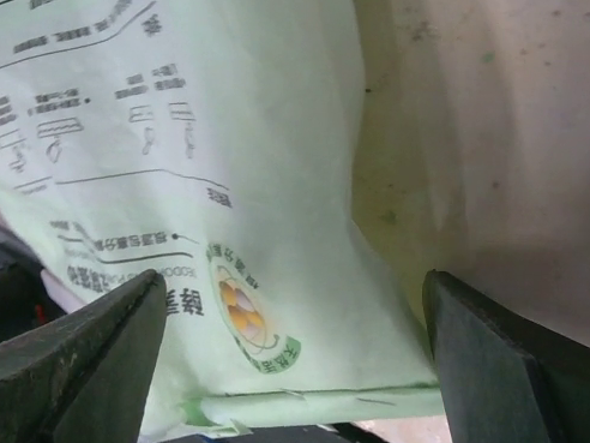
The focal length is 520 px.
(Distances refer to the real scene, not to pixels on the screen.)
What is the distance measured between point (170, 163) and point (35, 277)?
0.38 m

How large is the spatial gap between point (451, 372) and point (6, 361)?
0.09 metres

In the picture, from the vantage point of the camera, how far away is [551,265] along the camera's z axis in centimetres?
12.2

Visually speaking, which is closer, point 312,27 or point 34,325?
point 312,27

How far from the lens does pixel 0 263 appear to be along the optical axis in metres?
0.57

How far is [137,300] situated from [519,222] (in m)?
0.09

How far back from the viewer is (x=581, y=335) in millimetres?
122

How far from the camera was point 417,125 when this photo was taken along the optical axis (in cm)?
13.5

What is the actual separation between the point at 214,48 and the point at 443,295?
0.281 ft

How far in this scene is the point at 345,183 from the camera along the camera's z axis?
0.431ft

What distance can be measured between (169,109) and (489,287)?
0.345 feet

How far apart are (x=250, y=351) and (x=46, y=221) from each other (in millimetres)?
128

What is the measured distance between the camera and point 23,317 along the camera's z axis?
1.568ft

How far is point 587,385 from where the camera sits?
6.7 centimetres

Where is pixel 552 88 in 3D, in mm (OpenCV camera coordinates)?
(55, -28, 107)

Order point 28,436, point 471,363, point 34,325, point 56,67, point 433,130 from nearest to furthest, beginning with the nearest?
1. point 28,436
2. point 471,363
3. point 433,130
4. point 56,67
5. point 34,325

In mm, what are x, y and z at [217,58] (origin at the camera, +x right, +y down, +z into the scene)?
(-20, -42, 133)

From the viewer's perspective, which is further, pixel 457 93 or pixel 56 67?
pixel 56 67

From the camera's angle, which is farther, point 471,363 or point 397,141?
point 397,141

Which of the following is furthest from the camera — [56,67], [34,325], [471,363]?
[34,325]

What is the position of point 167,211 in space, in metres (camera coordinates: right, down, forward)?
(-0.044, -0.003, 0.183)

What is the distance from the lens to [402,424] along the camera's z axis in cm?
18.3

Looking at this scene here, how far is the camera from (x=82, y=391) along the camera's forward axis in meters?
0.09
